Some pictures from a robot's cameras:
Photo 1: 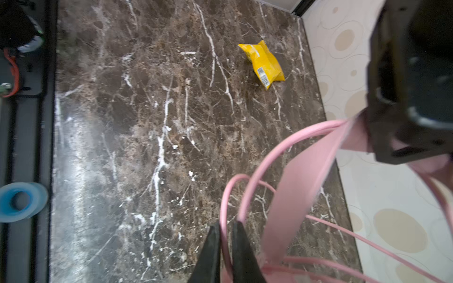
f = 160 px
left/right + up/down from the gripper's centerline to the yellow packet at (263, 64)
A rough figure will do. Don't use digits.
Right ten centimetres; up seven centimetres.
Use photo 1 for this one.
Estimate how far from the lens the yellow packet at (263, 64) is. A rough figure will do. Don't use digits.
Forty-one centimetres.
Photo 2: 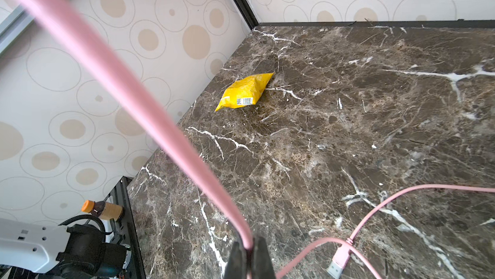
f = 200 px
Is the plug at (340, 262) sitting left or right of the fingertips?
Right.
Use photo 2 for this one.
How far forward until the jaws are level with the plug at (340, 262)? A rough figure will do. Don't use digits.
Ten centimetres.
